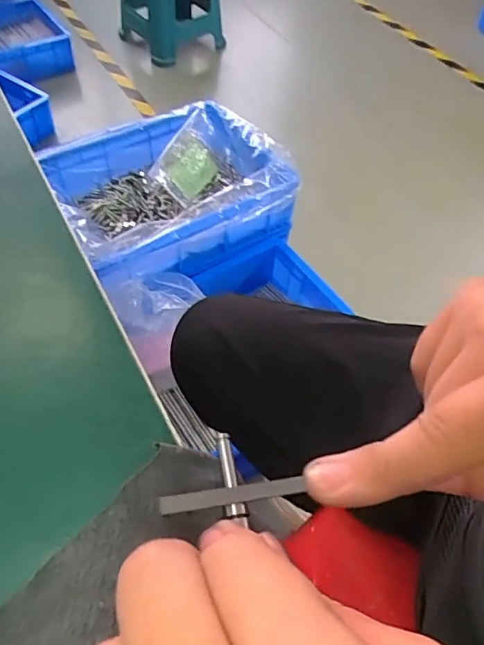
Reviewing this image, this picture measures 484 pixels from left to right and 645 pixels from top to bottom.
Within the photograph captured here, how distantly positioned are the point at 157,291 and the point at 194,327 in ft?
0.83

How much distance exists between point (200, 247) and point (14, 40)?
0.91 metres

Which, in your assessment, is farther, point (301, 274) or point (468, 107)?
point (468, 107)

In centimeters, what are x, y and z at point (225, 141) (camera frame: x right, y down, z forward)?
(-3.2, -34.2, 97.4)

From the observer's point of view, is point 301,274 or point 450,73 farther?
point 450,73

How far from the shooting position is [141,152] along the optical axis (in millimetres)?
969

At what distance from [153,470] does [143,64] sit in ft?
5.20

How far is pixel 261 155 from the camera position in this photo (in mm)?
921

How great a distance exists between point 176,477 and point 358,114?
5.654ft

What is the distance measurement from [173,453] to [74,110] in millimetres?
1408

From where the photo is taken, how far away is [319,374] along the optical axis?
435mm

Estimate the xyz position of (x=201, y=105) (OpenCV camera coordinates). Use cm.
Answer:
(-7.7, -41.1, 97.5)

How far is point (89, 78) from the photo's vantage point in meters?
1.40

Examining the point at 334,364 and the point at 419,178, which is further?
the point at 419,178

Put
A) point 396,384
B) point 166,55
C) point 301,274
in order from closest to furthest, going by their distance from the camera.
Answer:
point 396,384 < point 301,274 < point 166,55

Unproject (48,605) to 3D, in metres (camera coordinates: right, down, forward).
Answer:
(-0.053, 0.077, 0.140)

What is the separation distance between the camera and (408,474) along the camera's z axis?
147 mm

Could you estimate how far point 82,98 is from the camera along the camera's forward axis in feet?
4.54

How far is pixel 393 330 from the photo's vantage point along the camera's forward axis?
0.46m

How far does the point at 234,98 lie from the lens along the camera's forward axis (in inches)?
69.18

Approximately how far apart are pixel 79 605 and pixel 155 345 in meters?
0.60

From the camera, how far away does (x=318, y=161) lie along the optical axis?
1.75m

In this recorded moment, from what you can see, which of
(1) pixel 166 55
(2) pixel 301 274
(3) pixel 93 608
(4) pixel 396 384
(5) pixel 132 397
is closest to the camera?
(3) pixel 93 608
